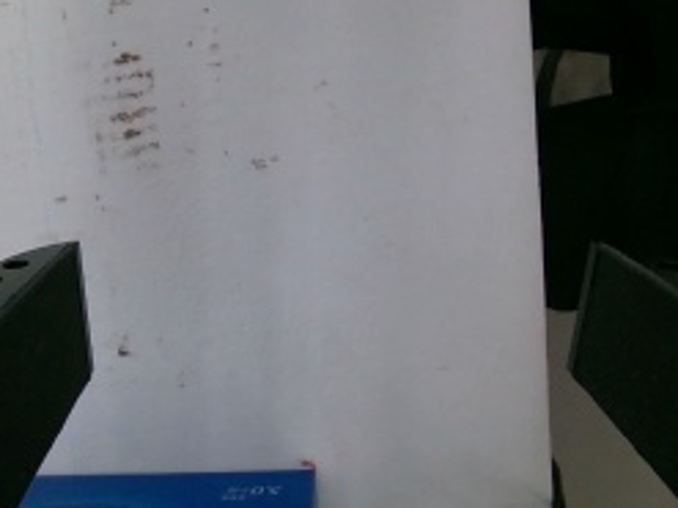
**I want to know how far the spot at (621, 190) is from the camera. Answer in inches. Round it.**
Estimated at 19 inches.

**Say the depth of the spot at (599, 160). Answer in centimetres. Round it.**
Its depth is about 48 centimetres.

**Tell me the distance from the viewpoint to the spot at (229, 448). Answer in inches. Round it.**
About 14 inches.

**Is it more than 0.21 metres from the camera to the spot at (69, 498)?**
yes

